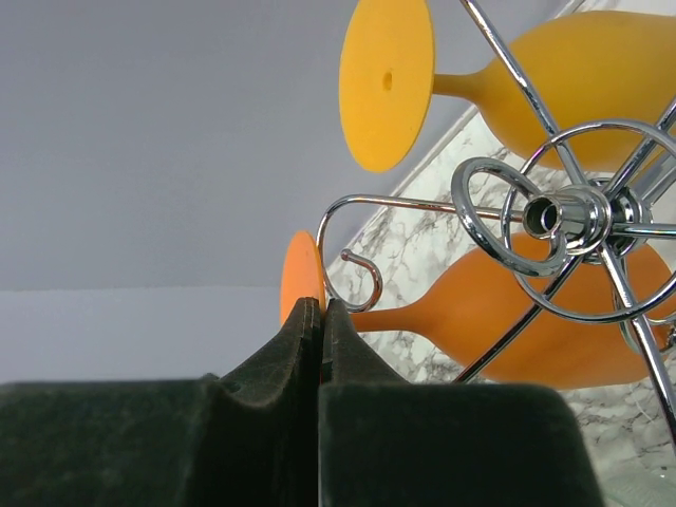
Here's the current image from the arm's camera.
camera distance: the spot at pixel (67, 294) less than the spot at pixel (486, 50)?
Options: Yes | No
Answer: No
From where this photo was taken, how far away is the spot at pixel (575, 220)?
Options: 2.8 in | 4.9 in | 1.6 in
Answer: 4.9 in
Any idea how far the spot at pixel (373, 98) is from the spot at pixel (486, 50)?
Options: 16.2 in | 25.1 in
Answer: 16.2 in
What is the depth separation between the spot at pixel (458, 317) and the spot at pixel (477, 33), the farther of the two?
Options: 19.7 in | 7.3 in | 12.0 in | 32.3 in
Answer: 12.0 in
